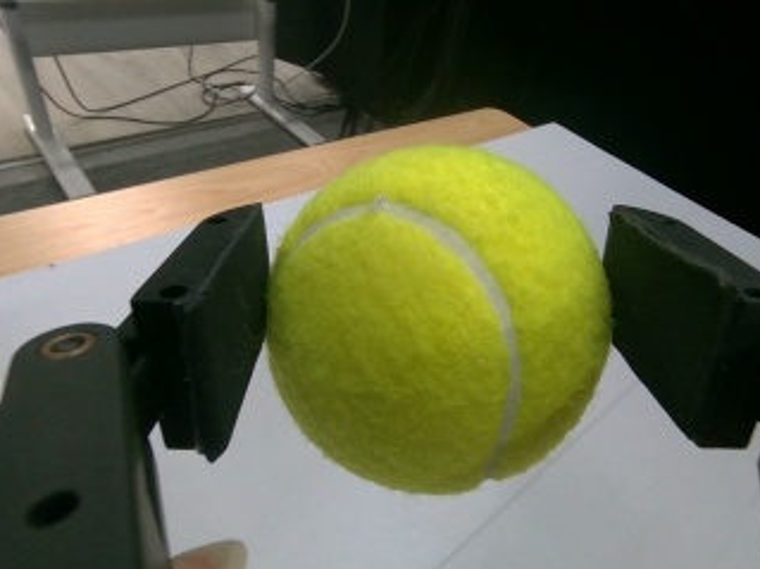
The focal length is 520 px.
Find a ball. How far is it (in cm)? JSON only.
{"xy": [439, 317], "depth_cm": 8.3}
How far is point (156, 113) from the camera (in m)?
1.912
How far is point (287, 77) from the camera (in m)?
2.323
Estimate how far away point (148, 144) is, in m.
1.731
